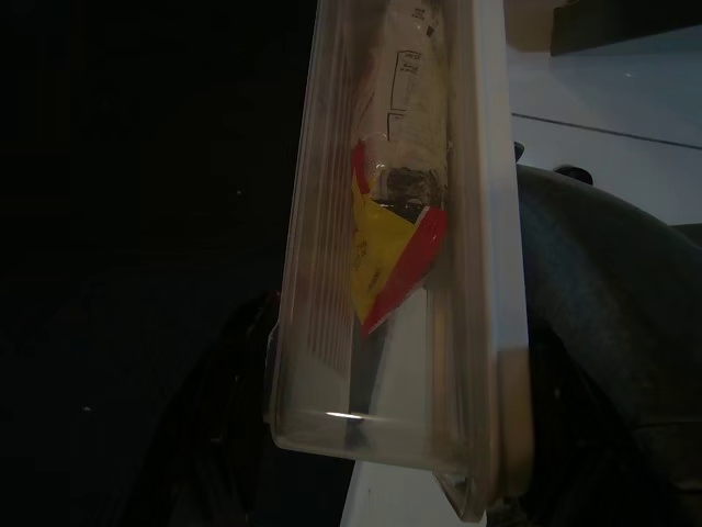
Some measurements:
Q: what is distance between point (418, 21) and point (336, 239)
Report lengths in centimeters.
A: 7.7
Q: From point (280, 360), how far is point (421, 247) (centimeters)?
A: 4.7
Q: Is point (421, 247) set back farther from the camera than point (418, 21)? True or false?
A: false
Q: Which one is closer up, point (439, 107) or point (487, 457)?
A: point (487, 457)
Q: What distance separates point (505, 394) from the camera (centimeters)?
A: 8.4
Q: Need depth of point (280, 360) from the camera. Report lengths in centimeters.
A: 10.0
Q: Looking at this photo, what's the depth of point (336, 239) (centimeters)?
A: 13.1
